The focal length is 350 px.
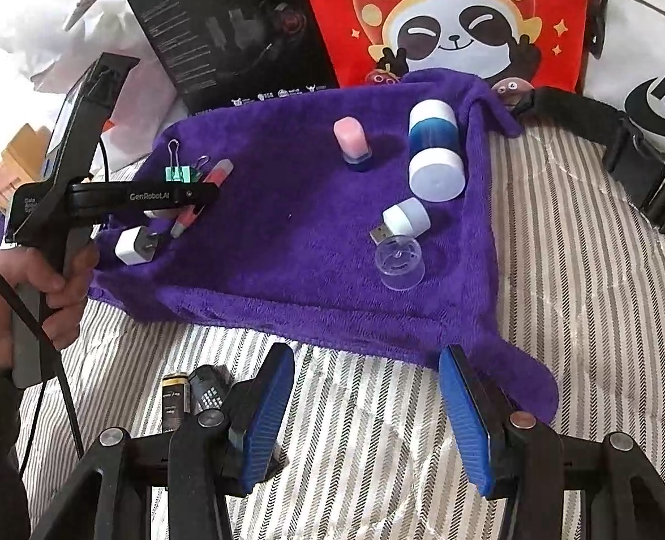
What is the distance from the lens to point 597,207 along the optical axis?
0.604ft

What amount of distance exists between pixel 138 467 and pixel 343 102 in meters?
0.290

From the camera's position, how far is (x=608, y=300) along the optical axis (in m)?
0.152

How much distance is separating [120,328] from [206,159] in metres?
0.191

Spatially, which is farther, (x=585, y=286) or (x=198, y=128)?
(x=198, y=128)

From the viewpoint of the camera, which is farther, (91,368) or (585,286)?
(91,368)

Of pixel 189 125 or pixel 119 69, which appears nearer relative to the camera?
pixel 119 69

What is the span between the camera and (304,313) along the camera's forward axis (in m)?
0.167

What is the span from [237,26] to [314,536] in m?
0.409

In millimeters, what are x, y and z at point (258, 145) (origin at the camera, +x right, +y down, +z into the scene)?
(-73, -119, 317)

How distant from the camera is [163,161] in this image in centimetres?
33.6

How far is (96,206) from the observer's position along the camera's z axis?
0.166 metres

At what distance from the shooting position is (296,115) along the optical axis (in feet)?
0.978

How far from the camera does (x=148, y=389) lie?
8.62 inches

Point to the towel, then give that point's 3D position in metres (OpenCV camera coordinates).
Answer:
[303,240], at (-0.020, -0.020, 0.237)

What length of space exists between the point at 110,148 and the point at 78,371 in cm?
28.8

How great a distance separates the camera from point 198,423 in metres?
0.074

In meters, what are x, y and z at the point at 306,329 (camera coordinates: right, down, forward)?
(-0.013, 0.029, 0.170)

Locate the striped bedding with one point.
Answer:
[614,303]
